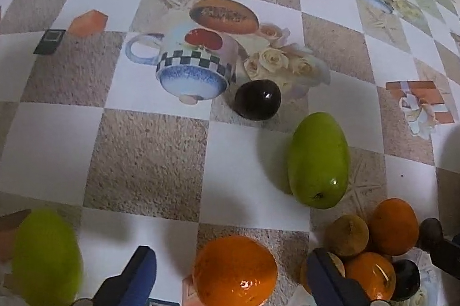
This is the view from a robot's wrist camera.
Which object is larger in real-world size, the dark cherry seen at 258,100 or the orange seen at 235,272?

the orange

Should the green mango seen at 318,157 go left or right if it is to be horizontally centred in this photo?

left

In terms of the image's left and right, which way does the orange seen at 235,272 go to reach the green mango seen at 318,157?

right

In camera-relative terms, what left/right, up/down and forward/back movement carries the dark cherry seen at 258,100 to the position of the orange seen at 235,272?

0.6 in left, 3.4 in down and 1.6 in back

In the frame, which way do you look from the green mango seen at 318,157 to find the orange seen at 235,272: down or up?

down

